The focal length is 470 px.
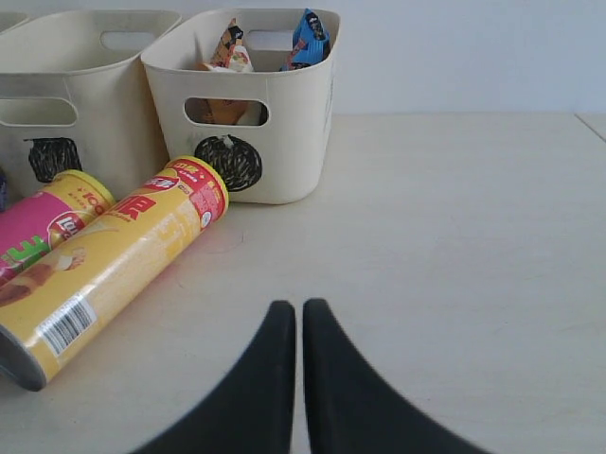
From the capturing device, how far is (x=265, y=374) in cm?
8.1

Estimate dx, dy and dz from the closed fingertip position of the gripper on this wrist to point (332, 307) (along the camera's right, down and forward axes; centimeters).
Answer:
(2.5, 4.7, 24.8)

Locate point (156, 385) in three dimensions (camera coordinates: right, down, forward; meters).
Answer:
(-0.097, 0.118, 0.315)

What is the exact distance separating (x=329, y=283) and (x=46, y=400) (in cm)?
21.7

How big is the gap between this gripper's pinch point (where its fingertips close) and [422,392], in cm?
22.1

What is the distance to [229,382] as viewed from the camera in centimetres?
7.9

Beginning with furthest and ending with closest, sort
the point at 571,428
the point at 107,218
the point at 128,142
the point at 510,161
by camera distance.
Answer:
the point at 510,161, the point at 128,142, the point at 107,218, the point at 571,428

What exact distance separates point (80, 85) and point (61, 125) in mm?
50

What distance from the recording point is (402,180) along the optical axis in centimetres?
52.7

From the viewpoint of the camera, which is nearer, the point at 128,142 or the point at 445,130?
the point at 128,142

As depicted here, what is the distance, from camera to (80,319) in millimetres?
299

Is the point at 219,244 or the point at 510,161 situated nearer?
the point at 219,244

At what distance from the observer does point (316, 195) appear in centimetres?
50.5

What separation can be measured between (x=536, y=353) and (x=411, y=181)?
23.9 cm

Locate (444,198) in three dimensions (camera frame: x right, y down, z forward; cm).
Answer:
(15.1, -1.1, 49.5)

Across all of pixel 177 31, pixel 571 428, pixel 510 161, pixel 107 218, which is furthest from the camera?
pixel 510 161

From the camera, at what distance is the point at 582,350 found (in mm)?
332

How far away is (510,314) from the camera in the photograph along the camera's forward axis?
0.361 m

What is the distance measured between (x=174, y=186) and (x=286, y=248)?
11.4 cm

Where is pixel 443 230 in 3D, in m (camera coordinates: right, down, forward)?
(0.136, 0.021, 0.449)

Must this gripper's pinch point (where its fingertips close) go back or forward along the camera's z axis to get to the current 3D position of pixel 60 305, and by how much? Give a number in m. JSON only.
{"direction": "forward", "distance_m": 0.171}

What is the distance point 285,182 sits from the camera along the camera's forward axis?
18.34 inches

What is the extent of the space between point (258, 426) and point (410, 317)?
0.312 meters

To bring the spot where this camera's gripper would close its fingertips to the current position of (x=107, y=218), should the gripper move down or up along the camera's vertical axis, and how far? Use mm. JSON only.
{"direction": "up", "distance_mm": 24}

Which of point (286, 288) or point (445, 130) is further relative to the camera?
point (445, 130)

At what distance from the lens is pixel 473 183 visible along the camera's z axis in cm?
51.7

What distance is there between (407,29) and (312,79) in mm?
263
